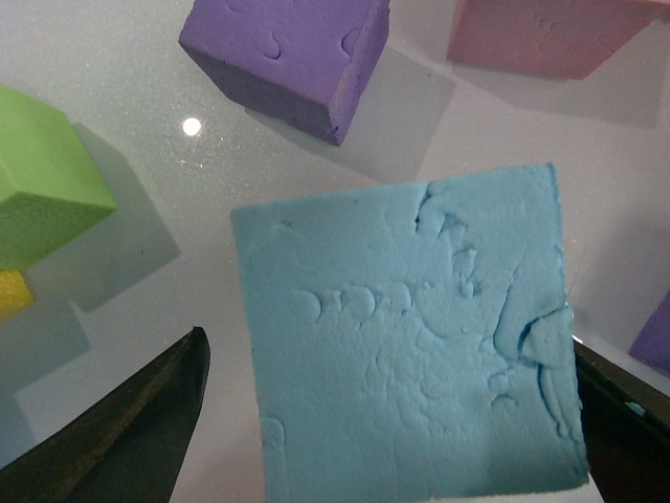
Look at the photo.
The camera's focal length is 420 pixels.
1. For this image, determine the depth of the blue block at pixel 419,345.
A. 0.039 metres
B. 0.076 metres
B.
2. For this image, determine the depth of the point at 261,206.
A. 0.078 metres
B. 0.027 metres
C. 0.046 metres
A.
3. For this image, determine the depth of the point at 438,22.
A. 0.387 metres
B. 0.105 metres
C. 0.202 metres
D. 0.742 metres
C.
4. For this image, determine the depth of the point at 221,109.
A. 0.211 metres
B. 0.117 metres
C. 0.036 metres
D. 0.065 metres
A.
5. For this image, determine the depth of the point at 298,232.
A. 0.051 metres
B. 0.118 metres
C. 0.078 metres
C.
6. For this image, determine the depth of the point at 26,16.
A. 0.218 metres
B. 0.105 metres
A.
